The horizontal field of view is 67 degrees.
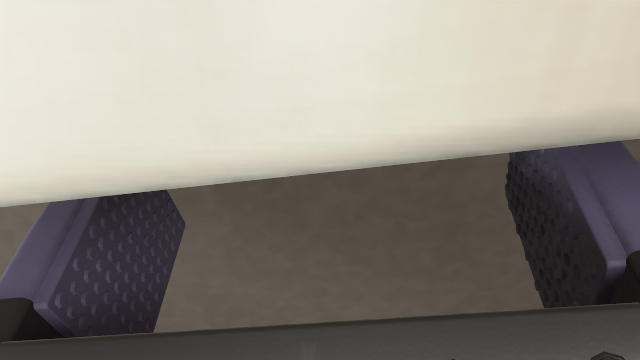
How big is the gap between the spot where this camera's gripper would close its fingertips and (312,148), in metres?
0.082

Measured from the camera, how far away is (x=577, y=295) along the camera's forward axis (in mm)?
87

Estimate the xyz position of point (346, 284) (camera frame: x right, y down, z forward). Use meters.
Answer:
(0.066, 0.262, 1.214)

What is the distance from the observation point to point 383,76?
44 millimetres

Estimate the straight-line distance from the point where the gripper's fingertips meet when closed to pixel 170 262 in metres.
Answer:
0.053

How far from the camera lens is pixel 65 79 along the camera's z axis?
0.043 m

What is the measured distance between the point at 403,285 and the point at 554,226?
3.840ft

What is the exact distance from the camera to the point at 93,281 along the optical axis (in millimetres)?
102

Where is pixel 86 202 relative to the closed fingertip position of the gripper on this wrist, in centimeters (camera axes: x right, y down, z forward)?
(-5.4, 1.0, -2.4)

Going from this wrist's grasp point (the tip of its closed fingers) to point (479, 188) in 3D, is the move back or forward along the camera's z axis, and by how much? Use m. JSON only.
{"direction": "forward", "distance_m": 0.903}

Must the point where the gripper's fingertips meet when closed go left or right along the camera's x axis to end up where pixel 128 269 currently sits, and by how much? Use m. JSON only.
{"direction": "left", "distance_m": 0.048}

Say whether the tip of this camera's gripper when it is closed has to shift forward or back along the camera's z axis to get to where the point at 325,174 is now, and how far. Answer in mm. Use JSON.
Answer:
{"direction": "forward", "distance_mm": 861}

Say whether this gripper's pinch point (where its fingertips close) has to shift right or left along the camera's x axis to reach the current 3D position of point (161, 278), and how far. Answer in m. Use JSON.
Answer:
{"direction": "left", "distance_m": 0.045}

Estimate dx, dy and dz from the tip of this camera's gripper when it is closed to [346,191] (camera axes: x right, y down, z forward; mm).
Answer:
(54, 29, 892)

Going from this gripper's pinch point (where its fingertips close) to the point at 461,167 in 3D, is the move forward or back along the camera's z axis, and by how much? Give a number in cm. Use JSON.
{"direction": "forward", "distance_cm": 86.5}

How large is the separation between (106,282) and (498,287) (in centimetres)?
127.5

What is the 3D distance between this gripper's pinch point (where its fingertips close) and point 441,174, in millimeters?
909

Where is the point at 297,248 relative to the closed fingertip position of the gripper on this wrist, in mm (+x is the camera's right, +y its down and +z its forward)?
(-54, 164, 994)

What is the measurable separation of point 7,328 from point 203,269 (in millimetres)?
1111

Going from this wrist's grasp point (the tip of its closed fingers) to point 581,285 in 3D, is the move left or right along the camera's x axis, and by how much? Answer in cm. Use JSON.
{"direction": "right", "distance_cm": 4.3}
